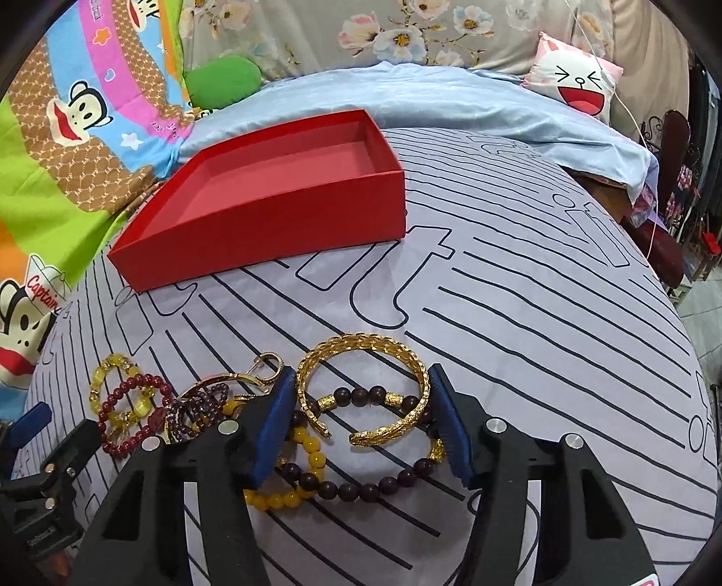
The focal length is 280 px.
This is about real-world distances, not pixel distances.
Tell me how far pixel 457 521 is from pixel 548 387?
0.076 m

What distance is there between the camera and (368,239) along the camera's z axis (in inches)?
7.18

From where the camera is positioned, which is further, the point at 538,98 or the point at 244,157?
the point at 538,98

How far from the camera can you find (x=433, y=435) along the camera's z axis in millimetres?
106

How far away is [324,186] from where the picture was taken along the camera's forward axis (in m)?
0.148

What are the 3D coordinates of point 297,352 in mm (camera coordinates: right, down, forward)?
(-35, 26, 144)

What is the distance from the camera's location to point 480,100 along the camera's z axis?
0.427m

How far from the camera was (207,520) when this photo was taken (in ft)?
0.131

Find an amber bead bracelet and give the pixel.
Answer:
[289, 496]

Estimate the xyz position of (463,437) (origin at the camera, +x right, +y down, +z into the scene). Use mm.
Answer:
(29, 39, 71)

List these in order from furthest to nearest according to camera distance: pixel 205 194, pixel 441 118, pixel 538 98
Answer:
pixel 538 98
pixel 441 118
pixel 205 194

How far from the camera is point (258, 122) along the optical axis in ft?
1.407

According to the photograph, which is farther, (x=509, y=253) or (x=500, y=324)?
(x=509, y=253)

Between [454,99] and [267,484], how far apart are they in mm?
618

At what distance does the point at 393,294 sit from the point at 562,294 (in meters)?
0.109

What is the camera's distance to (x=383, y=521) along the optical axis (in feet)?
0.285

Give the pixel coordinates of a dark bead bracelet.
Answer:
[369,493]

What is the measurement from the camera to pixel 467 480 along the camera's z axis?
6.0 centimetres

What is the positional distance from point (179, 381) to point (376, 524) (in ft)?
0.440

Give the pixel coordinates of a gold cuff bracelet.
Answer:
(366, 388)

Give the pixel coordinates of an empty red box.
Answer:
(275, 189)
